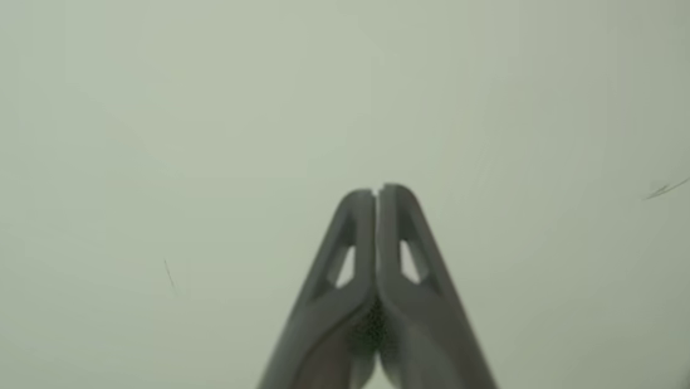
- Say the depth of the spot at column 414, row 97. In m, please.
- I'd estimate 0.745 m.
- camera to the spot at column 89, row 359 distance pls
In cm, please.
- Roughly 98.4 cm.
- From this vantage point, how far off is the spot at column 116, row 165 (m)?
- Roughly 0.808 m.
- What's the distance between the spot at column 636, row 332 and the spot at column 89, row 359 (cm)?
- My estimate is 83.8 cm.
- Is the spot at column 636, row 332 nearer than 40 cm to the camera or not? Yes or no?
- no
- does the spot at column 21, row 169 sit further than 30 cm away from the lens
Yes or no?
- yes
